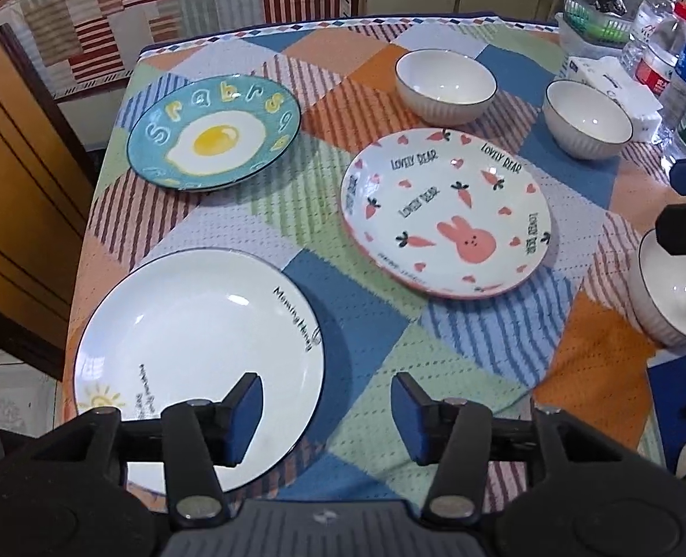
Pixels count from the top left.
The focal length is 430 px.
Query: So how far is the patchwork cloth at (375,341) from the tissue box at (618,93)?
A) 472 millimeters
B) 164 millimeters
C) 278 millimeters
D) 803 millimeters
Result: A) 472 millimeters
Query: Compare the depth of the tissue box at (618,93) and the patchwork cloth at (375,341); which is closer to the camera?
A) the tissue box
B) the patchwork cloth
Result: B) the patchwork cloth
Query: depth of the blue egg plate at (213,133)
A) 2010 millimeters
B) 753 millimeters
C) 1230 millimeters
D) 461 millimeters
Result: D) 461 millimeters
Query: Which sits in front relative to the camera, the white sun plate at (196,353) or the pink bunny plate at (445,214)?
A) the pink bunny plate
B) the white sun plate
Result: B) the white sun plate
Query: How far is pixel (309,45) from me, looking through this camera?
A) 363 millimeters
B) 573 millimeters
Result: B) 573 millimeters
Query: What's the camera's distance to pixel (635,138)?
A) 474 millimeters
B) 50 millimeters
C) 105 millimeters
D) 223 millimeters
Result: A) 474 millimeters
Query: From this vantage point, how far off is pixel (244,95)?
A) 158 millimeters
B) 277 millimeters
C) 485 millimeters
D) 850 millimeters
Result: C) 485 millimeters
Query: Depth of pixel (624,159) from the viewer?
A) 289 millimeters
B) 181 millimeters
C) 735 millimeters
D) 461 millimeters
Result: D) 461 millimeters
